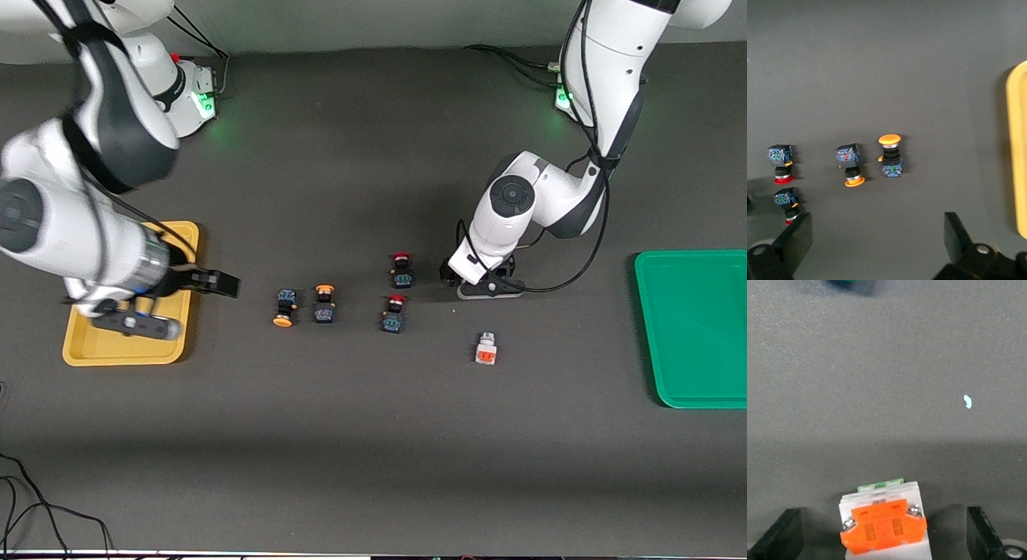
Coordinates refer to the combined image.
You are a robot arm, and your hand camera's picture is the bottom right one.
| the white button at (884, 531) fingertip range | 4.1 cm |
